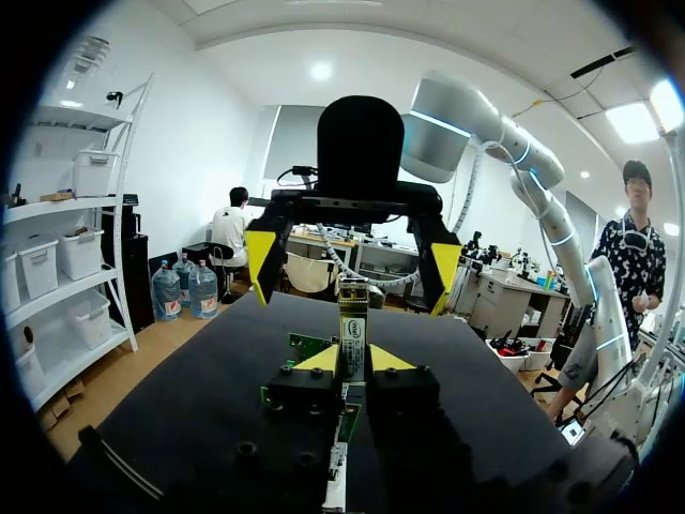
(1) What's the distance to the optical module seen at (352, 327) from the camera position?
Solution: Approximately 0.11 meters
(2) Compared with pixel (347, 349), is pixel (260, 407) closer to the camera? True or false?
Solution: False
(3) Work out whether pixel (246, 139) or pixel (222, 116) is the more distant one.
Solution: Pixel (246, 139)
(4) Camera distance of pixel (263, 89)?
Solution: Approximately 2.13 meters
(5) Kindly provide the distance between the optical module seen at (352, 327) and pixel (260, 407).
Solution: Approximately 0.25 meters
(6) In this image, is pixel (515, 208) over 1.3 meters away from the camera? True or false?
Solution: True
